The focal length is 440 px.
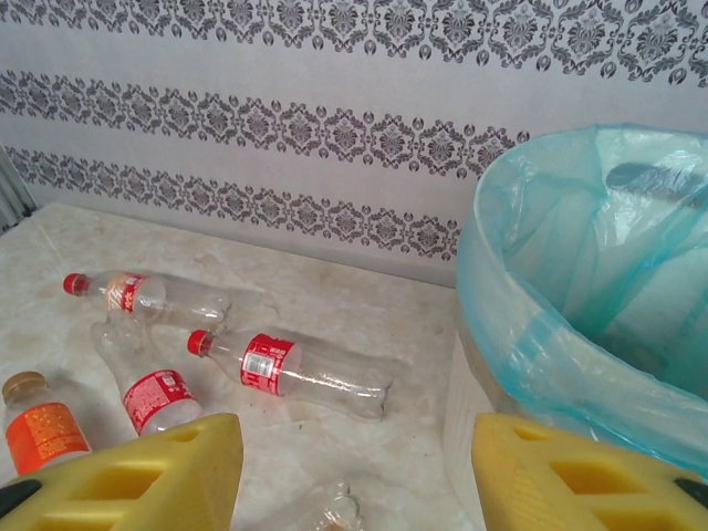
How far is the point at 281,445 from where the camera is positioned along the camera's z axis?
1.515 ft

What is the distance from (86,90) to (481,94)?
1.774 feet

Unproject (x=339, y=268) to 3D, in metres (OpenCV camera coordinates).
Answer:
(-0.023, -0.003, 0.664)

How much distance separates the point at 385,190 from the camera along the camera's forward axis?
580mm

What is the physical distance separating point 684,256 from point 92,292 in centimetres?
68.6

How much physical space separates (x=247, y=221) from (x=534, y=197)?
0.469 meters

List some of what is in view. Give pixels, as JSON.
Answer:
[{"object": "cream bin", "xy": [476, 408]}]

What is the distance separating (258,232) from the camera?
697mm

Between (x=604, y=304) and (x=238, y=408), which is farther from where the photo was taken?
(x=238, y=408)

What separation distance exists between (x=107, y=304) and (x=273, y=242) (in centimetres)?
25.3

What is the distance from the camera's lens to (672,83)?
408 millimetres

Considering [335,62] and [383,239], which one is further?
[383,239]

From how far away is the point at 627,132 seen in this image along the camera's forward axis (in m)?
0.341

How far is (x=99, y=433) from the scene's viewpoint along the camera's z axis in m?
0.471

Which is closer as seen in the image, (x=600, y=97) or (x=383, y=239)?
(x=600, y=97)

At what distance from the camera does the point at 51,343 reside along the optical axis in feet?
1.834

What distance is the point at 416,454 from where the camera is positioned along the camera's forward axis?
1.490 feet

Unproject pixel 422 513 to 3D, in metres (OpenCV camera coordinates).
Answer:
(0.065, 0.232, 0.411)
